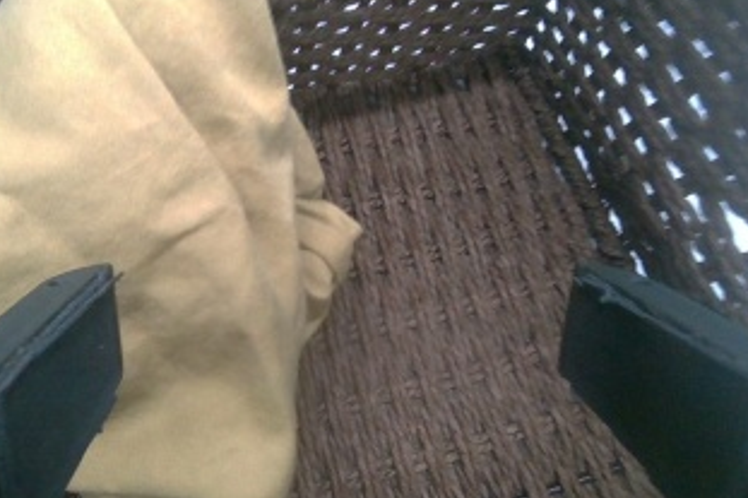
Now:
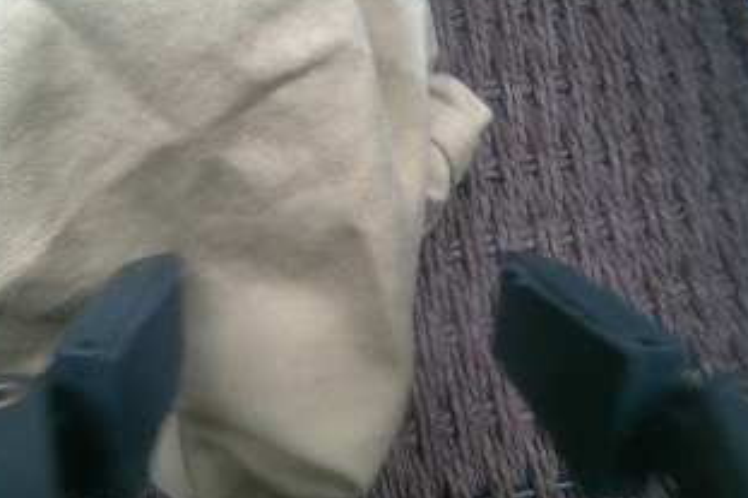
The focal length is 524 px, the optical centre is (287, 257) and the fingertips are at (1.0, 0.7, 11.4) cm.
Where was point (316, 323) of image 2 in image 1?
[224, 407]
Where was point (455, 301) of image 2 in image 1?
[356, 376]
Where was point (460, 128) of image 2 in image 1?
[335, 242]
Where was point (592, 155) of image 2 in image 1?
[455, 248]
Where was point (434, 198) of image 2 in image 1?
[320, 297]
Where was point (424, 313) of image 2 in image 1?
[330, 388]
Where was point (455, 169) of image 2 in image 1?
[337, 272]
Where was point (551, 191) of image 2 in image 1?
[426, 279]
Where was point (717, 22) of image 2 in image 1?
[538, 142]
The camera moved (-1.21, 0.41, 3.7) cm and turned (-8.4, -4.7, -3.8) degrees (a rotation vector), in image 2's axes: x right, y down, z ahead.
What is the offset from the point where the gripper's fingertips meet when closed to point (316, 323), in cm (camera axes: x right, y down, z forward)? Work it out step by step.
Same point in image 1: (224, 407)
Lens distortion: small
Without the rotation = (224, 407) rotated by (8.4, 4.7, 3.8) degrees = (262, 323)
Disparity in x = 262 - 316 = -54 px
Pixels from centre = 262 - 287 = -25 px
Depth = (focal length × move right - pixels from centre × move ahead) / disparity = (524 × (-1.21) - (-25) × 3.7) / (-54) = (-634.04 - (-92.5)) / (-54) = -541.54 / (-54) = 10.0 cm
Right of the camera = (x - centre x) × depth / focal length = (316 - 287) × 10.0 / 524 = 0.6 cm
Down from the camera = (y - centre y) × depth / focal length = (323 - 257) × 10.0 / 524 = 1.3 cm
Offset = (right, down, depth) - fingertips = (0.6, 1.3, 10.0) - (1.0, 0.7, 11.4) = (-0.4, 0.6, -1.4) cm
Would closing now pinch that exact spot? yes
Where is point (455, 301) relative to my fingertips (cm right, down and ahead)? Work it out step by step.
Same point in image 1: (356, 376)
Lens distortion: small
Without the rotation = (356, 376) rotated by (8.4, 4.7, 3.8) degrees = (393, 304)
Disparity in x = 393 - 455 = -62 px
Pixels from centre = 393 - 287 = 106 px
Depth = (focal length × move right - pixels from centre × move ahead) / disparity = (524 × (-1.21) - 106 × 3.7) / (-62) = (-634.04 - 392.2) / (-62) = -1026.24 / (-62) = 16.6 cm
Right of the camera = (x - centre x) × depth / focal length = (455 - 287) × 16.6 / 524 = 5.3 cm
Down from the camera = (y - centre y) × depth / focal length = (301 - 257) × 16.6 / 524 = 1.4 cm
Offset = (right, down, depth) - fingertips = (5.3, 1.4, 16.6) - (1.0, 0.7, 11.4) = (4.3, 0.7, 5.2) cm
Would closing now pinch that exact spot? no
